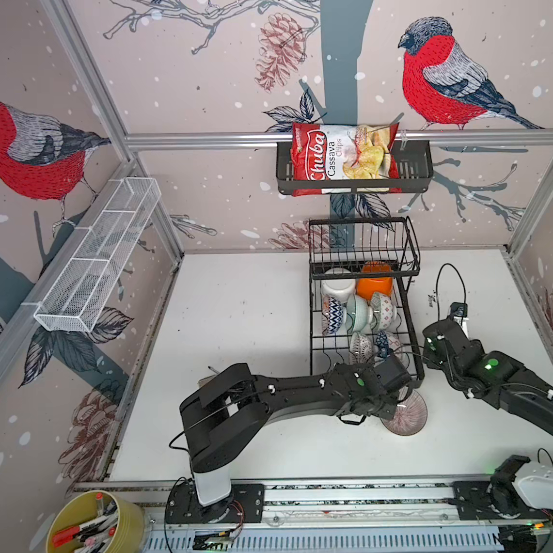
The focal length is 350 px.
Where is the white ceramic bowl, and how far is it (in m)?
(339, 283), 1.040 m
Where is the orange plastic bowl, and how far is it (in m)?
(365, 287), 1.036 m
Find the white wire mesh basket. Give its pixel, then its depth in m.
(77, 297), 0.717 m
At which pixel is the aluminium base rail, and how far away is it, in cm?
(372, 515), 73.5 cm
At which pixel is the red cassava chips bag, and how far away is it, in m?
(319, 152), 0.896 m
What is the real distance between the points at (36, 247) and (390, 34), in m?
0.879
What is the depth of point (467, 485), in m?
0.760
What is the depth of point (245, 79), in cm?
86.1
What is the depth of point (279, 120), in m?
0.943
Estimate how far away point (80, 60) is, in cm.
78.2
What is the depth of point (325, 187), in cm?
91.0
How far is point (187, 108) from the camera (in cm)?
90.3
